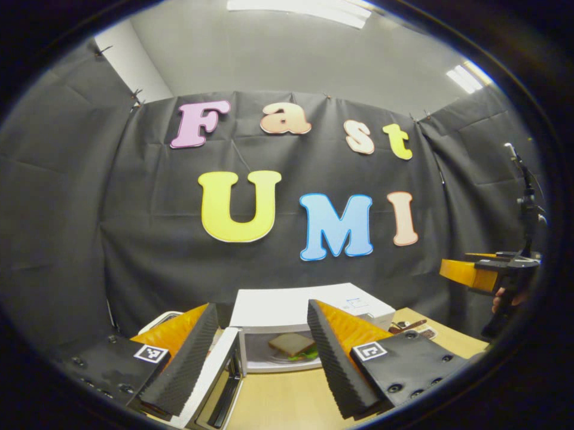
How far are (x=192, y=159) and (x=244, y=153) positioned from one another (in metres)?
0.241

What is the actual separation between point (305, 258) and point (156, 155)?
34.17 inches

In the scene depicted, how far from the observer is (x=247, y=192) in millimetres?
783

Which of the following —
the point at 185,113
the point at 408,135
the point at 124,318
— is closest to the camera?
the point at 124,318

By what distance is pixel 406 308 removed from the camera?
2.532 feet

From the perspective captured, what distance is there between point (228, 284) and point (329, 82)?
7.697 ft

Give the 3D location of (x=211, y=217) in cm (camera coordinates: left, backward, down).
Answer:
(29.7, -71.7, 0.9)

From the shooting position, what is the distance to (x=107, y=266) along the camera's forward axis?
0.541 meters

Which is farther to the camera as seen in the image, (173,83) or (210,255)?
(173,83)

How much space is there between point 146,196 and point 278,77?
1.967 m

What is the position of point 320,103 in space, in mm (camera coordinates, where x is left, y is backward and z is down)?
(-210, -874, -694)

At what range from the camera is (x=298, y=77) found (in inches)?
62.65

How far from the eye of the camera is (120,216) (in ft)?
1.959

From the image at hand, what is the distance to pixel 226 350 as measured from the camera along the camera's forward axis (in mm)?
258

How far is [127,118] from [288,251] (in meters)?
1.196

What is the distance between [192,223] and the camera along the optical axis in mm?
694

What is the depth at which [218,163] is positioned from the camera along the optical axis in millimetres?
778

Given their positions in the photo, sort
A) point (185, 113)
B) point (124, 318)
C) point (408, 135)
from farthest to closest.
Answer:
point (408, 135)
point (185, 113)
point (124, 318)

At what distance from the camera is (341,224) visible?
2.697 feet

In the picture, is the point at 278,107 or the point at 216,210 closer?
the point at 216,210

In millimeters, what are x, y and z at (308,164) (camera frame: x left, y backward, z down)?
(-101, -841, -260)

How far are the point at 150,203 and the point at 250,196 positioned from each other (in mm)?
439

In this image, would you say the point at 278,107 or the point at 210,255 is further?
the point at 278,107
